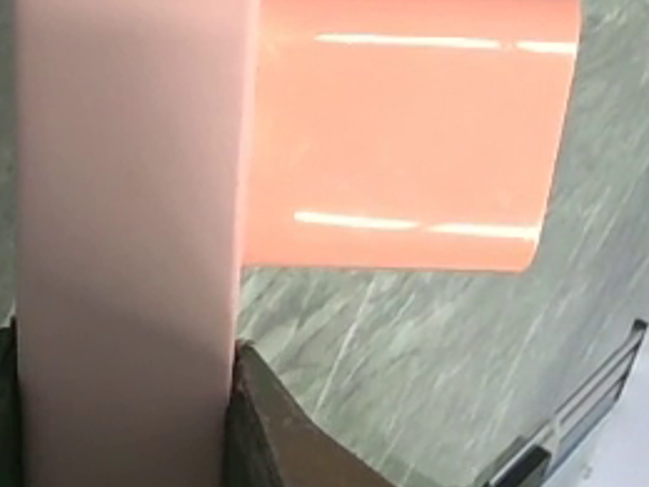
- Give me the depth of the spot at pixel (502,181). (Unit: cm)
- 13.3 centimeters
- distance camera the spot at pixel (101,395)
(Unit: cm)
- 11.6 centimeters
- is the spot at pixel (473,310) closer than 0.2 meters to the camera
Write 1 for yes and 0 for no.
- 0
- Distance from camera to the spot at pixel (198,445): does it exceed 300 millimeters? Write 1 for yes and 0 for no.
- 0
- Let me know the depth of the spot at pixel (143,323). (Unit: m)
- 0.114 meters
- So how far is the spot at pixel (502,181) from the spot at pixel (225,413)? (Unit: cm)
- 4.7 centimeters
